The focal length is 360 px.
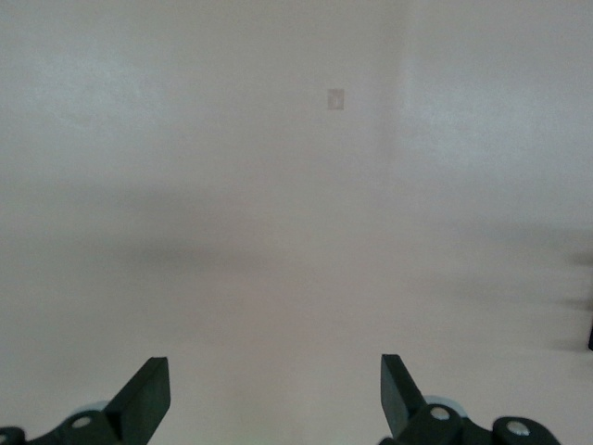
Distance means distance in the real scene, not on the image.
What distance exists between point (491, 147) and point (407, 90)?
0.511 feet

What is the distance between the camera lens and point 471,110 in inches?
20.84

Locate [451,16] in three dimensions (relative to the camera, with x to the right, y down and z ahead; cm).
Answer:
(21.6, -29.8, 50.4)

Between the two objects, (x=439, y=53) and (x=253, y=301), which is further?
(x=253, y=301)

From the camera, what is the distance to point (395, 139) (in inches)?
21.25

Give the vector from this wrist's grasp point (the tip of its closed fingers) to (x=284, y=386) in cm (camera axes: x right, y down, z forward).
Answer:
(-1.5, 21.6, 45.9)

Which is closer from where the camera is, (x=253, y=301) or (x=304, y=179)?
(x=304, y=179)

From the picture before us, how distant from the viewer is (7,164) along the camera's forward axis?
55.5cm

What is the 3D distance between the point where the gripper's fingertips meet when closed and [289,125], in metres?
0.43

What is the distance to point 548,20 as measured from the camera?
1.652ft

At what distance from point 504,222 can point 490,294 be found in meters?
0.12

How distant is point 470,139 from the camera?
1.764ft

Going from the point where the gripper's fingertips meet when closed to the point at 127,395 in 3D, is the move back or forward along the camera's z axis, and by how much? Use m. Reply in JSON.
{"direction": "back", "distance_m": 0.046}

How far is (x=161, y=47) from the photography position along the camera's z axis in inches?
20.42

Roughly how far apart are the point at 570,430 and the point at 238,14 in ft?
2.88

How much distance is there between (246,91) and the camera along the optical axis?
52.9 centimetres

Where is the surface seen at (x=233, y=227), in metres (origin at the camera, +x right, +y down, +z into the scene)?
(-0.104, 0.002, 0.570)

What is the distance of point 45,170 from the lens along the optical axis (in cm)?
55.6

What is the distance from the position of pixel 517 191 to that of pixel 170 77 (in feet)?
1.81

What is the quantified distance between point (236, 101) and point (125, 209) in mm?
245

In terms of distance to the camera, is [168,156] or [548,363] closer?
[168,156]

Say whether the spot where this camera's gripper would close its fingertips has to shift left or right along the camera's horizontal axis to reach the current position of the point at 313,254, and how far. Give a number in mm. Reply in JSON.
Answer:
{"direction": "right", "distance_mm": 33}

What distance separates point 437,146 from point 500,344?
1.155 feet

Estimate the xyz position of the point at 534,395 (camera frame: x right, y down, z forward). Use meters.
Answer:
(0.408, 0.294, 0.619)

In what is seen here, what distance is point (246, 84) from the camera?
1.730ft
